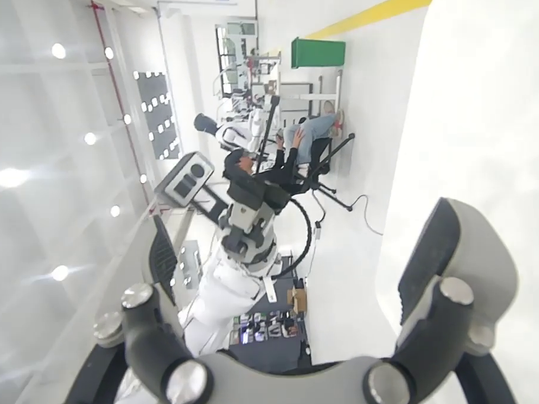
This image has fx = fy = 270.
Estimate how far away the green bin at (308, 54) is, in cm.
247.6
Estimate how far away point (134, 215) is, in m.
5.898
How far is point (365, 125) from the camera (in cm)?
210.1
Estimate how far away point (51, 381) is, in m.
3.903
